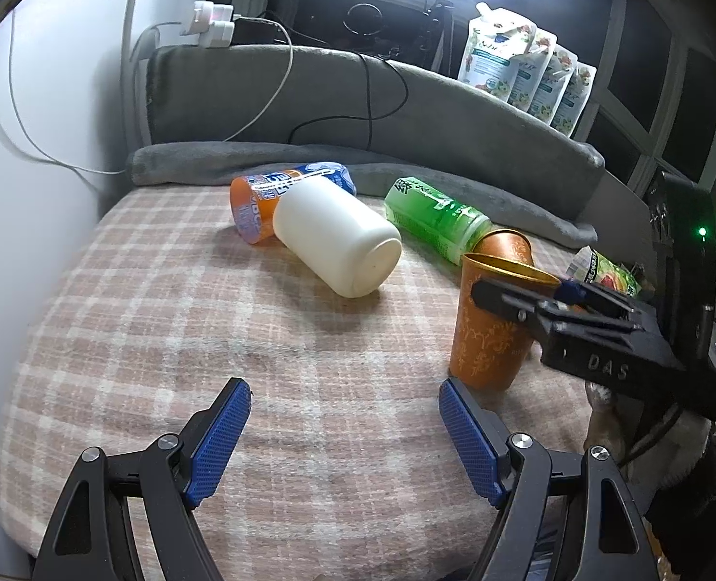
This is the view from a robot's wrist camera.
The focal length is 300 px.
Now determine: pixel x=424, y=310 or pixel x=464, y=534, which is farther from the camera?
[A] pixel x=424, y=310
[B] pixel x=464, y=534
[A]
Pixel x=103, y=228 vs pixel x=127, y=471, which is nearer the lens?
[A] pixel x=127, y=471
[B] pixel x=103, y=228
[A]
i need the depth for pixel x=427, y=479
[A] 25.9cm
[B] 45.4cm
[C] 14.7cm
[C]
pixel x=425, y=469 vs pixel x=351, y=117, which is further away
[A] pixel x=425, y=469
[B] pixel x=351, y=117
[B]
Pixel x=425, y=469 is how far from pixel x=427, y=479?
0.7cm
